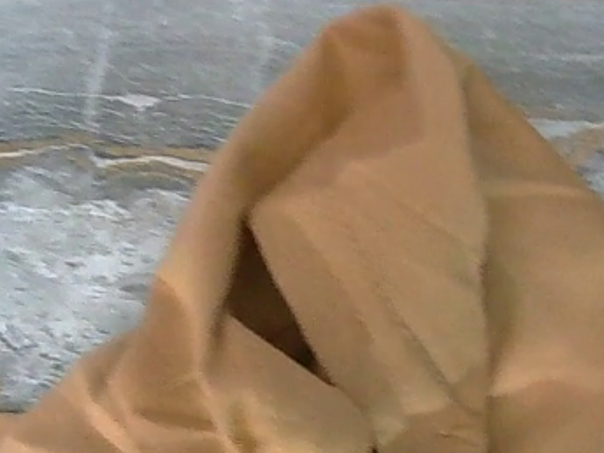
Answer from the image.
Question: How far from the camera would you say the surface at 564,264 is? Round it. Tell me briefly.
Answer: The camera sees the surface at 564,264 at a depth of 5 inches.

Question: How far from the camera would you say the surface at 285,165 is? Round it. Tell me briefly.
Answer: The camera sees the surface at 285,165 at a depth of 5 inches.

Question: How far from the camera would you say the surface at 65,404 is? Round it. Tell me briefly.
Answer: The camera sees the surface at 65,404 at a depth of 6 inches.

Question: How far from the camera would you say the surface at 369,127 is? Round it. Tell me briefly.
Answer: The camera sees the surface at 369,127 at a depth of 5 inches.

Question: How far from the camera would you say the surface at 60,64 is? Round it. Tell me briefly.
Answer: The camera sees the surface at 60,64 at a depth of 7 inches.

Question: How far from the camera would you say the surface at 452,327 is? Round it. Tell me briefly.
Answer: The camera sees the surface at 452,327 at a depth of 5 inches.

